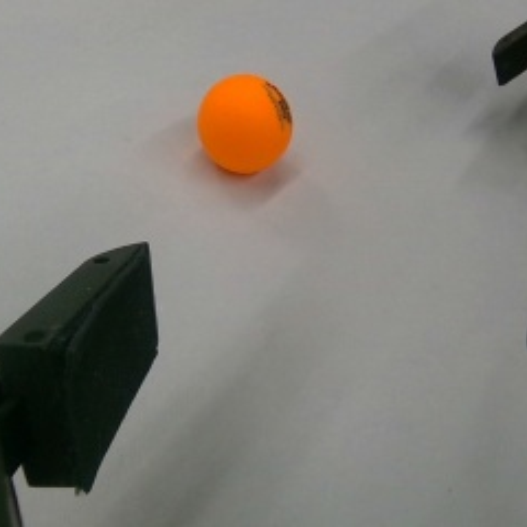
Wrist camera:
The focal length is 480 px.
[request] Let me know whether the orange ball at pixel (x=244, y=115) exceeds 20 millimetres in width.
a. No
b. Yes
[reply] b
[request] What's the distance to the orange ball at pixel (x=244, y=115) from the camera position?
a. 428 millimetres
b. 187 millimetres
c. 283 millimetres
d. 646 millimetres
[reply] b
